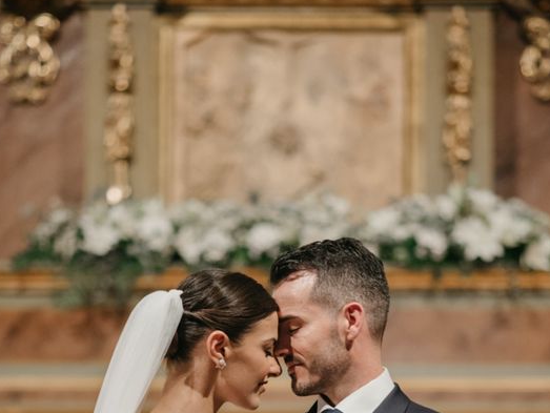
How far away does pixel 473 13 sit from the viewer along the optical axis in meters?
9.52

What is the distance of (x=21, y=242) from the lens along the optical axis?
379 inches

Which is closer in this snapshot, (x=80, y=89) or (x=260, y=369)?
(x=260, y=369)

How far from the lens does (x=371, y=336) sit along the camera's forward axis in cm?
451

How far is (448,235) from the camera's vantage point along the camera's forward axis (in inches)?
334

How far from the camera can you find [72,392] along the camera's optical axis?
8.57 m

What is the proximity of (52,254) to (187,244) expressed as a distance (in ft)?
2.72

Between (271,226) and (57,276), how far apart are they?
124 cm

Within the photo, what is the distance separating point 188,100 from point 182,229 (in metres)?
1.31

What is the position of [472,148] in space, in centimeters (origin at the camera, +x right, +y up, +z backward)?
(121, 35, -943)

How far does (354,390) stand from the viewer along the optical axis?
449 cm

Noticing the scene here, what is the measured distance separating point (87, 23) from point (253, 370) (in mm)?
5496

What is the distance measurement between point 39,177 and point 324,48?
6.43 ft

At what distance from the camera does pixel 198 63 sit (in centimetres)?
971

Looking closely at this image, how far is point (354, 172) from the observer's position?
9.56 metres

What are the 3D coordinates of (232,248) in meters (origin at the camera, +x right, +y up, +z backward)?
(-0.23, -0.23, -8.53)

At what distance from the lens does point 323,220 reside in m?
8.58

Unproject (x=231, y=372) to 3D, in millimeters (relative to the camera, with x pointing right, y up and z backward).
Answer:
(-125, -481, -4486)

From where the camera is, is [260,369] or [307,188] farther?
[307,188]

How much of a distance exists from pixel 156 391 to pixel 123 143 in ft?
5.95
